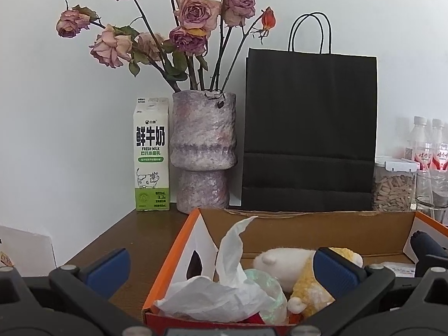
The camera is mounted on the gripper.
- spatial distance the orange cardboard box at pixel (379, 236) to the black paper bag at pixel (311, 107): 0.267 m
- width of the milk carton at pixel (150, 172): 0.071 m
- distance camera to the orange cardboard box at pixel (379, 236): 0.375 m
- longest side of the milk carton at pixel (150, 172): 0.237 m
